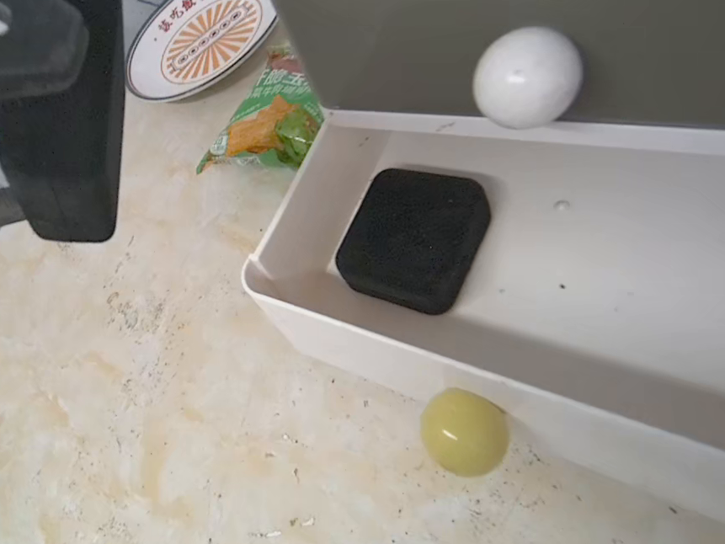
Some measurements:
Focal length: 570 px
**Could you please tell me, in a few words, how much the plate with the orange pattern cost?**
Can't tell from the photo.

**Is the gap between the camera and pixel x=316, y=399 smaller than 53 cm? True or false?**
true

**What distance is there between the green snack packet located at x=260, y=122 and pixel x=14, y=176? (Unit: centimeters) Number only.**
32.2

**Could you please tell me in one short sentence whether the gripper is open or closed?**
I can't tell whether the gripper is open or closed, because only part of it is visible at the left edge.

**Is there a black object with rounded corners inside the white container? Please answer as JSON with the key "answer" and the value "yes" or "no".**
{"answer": "yes"}

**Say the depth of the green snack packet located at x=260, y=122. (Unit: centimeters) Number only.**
42.5

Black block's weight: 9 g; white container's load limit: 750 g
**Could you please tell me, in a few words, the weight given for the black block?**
9 g

